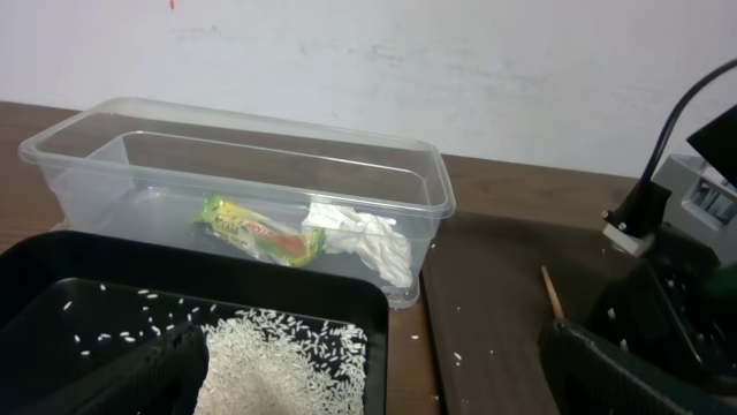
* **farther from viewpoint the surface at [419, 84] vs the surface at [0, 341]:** The surface at [419, 84].
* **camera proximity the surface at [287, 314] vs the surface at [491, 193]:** The surface at [287, 314].
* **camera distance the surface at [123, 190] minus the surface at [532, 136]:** -35.8 centimeters.
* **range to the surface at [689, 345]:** 19.6 centimeters.
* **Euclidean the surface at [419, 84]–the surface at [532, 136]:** 21.9 centimeters.
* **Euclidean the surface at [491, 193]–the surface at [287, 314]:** 36.2 centimeters.
